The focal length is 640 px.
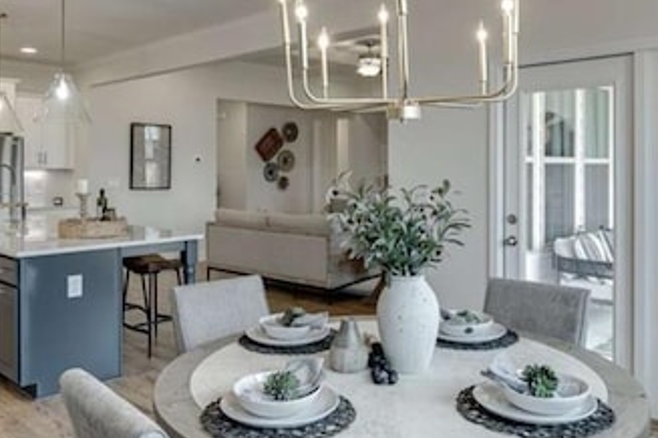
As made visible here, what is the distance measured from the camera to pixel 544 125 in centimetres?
377

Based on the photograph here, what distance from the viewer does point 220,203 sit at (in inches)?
388

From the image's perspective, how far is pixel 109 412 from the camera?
4.27 ft

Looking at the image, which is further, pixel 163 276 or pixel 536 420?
pixel 163 276

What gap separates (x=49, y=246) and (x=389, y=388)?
9.32ft

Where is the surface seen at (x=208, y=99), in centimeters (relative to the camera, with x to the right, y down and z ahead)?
(-169, -169, 877)

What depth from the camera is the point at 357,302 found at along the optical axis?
255 inches

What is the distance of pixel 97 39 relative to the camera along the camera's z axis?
6.35 m

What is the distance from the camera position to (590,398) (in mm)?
1623

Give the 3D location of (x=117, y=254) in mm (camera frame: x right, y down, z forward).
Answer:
(-1380, 221, 4155)

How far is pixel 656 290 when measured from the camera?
3.39 meters

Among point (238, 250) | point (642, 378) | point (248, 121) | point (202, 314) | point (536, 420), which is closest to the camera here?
point (536, 420)

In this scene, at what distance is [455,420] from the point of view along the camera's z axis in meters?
1.60

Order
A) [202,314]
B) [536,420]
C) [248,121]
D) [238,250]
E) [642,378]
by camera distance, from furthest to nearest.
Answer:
[248,121]
[238,250]
[642,378]
[202,314]
[536,420]

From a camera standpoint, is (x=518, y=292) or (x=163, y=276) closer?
(x=518, y=292)

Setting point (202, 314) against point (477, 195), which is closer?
point (202, 314)

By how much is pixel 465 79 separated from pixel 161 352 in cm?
292

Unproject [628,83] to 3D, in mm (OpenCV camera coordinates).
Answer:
(1610, -736, 3388)

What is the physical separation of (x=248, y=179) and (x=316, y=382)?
8328 millimetres

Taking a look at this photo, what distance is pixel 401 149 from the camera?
437cm

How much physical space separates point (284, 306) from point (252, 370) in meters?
4.31

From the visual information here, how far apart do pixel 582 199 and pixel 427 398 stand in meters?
2.34

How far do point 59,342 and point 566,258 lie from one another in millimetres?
3070
